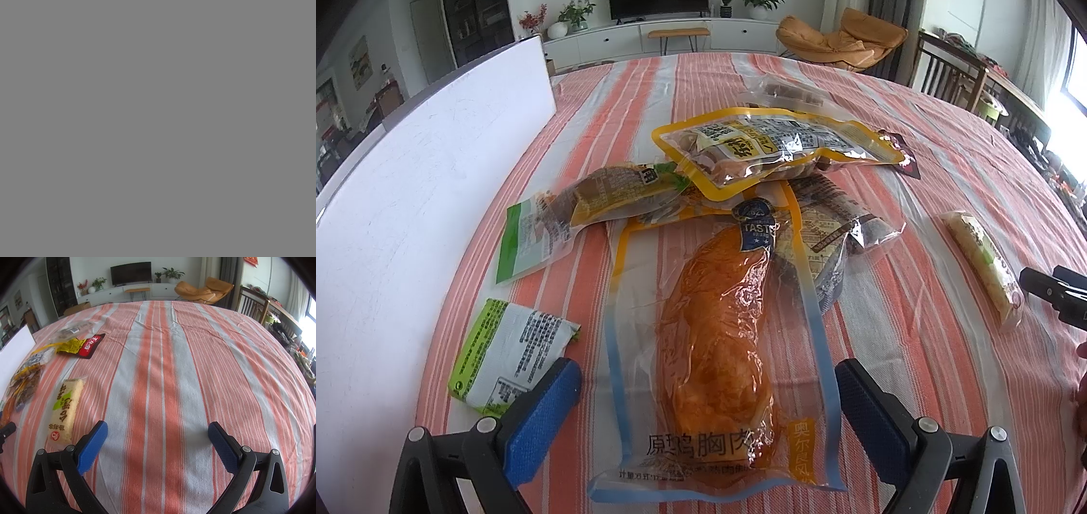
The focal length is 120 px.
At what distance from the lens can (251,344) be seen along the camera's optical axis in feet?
0.692

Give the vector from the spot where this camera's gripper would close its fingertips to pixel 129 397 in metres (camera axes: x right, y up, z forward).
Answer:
(-0.032, 0.026, 0.004)

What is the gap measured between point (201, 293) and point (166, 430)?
5.691ft

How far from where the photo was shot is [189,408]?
12.3 centimetres

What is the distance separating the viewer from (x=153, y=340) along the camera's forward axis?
0.200 m

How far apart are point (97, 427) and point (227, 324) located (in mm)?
369

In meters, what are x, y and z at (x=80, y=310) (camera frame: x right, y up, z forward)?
(-1.619, 1.645, 1.806)

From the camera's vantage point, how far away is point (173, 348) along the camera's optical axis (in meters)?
0.186

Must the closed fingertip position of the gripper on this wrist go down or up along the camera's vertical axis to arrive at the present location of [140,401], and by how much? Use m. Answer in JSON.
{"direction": "up", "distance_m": 0.022}

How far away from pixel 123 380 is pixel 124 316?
0.235 m

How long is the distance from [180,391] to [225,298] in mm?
2468

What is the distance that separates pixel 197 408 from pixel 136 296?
105.80 inches

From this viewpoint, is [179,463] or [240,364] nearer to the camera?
[179,463]

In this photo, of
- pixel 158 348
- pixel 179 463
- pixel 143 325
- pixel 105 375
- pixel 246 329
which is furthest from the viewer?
pixel 246 329

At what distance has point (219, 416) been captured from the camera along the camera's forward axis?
0.381 feet

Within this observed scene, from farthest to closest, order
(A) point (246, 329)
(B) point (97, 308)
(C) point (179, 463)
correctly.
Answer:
1. (B) point (97, 308)
2. (A) point (246, 329)
3. (C) point (179, 463)

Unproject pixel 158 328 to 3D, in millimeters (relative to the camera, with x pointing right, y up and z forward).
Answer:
(5, 122, 229)

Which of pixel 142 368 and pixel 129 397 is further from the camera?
pixel 142 368

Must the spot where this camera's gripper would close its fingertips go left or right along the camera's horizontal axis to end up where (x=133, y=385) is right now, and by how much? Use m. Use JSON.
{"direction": "left", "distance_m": 0.030}

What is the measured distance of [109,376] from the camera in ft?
0.503

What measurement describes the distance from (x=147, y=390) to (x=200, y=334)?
6.58 inches

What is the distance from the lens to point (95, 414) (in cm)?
12.0

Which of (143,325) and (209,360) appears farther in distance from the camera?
(143,325)

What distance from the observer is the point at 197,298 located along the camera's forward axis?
1197 mm

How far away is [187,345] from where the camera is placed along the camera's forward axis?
0.190m

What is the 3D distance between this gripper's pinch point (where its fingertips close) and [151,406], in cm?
1.9

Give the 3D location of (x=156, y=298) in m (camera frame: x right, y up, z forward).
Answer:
(0.000, 1.825, 2.024)
